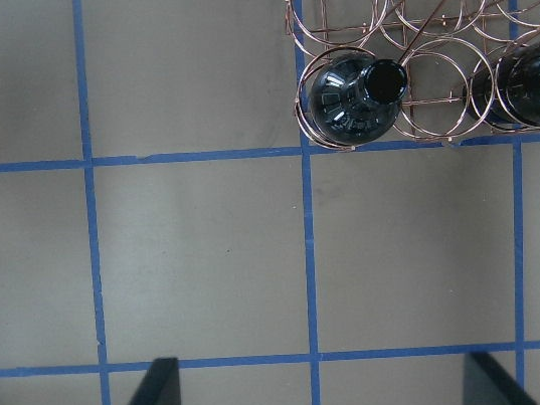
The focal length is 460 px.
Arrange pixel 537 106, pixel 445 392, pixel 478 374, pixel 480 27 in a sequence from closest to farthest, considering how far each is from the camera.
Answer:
pixel 478 374 → pixel 537 106 → pixel 480 27 → pixel 445 392

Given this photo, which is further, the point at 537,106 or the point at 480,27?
the point at 480,27

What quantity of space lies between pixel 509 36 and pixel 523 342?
1.150 ft

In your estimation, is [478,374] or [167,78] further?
[167,78]

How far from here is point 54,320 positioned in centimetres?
55.1

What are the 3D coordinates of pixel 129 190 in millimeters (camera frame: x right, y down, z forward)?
(-159, -14, 533)

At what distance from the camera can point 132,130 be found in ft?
1.724

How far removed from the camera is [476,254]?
0.526 meters

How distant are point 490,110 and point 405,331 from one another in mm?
265

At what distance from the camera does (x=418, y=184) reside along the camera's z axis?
1.707 feet

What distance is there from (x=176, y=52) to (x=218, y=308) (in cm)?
29.3

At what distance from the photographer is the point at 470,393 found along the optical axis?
14.0 cm

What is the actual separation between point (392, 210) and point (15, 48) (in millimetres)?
459

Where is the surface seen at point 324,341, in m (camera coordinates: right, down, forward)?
(0.063, 0.161, 0.542)

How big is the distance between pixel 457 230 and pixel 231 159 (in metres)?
0.269

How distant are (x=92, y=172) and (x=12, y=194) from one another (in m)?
0.095

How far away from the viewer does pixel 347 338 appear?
54.1 cm

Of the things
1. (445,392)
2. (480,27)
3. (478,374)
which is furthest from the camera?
(445,392)

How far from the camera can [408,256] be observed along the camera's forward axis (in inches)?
20.82

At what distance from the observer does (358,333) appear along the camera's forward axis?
1.772 ft

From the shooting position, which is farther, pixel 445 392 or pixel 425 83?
pixel 445 392

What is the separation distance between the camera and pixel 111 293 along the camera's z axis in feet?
1.789

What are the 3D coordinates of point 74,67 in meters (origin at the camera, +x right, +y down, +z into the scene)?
(-0.217, -0.150, 0.521)
